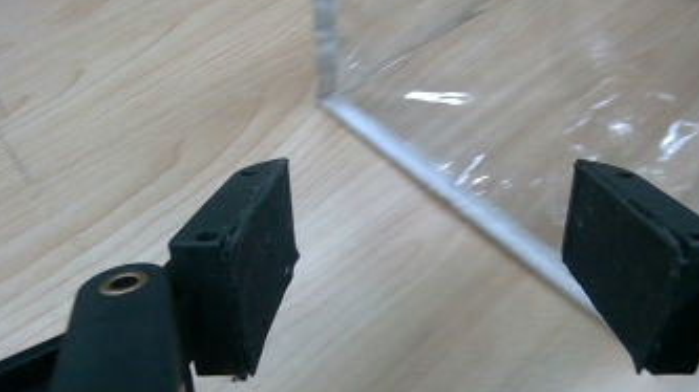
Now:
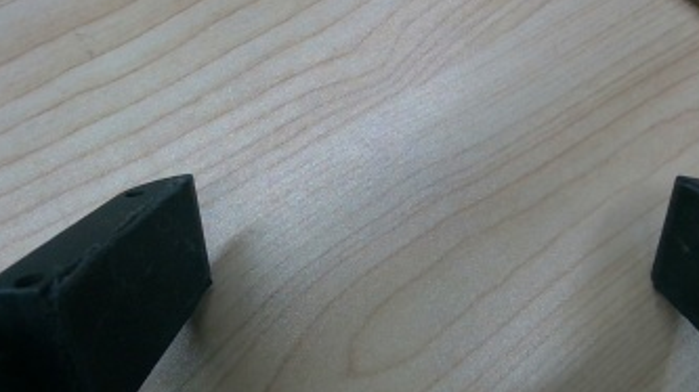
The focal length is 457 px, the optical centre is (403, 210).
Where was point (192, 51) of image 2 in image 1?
[135, 243]
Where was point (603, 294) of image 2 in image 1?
[348, 354]
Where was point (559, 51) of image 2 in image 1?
[338, 219]
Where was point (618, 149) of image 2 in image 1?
[365, 273]
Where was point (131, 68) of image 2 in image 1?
[101, 257]
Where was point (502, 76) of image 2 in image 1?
[305, 238]
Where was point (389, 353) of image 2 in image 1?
out of view
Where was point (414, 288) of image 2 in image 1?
hidden
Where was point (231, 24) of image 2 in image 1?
[157, 224]
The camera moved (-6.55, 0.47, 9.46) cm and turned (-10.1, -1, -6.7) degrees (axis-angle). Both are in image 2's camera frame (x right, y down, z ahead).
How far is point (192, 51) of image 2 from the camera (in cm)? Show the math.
Match in image 1: (135, 243)
Lens distortion: small
Corrected for the turn = (135, 243) rotated by (10.1, 1, 6.7) degrees = (146, 131)
Parallax in y = 131 − 51 = 80 px
Pixels from centre = 131 − 210 = -79 px
Depth = (focal length × move down − pixels from centre × move ahead) / parallax = (457 × 0.47 − (-79) × 9.46) / 80 = (214.79 − (-747.34)) / 80 = 962.13 / 80 = 12.0 cm
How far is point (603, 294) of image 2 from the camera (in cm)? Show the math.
Match in image 1: (348, 354)
Lens distortion: small
Corrected for the turn = (348, 354) rotated by (10.1, 1, 6.7) degrees = (347, 263)
Parallax in x = 347 − 603 = -256 px
Pixels from centre = 347 − 403 = -56 px
Depth = (focal length × move right − pixels from centre × move ahead) / parallax = (457 × (-6.55) − (-56) × 9.46) / (-256) = (-2993.35 − (-529.76)) / (-256) = -2463.59 / (-256) = 9.6 cm
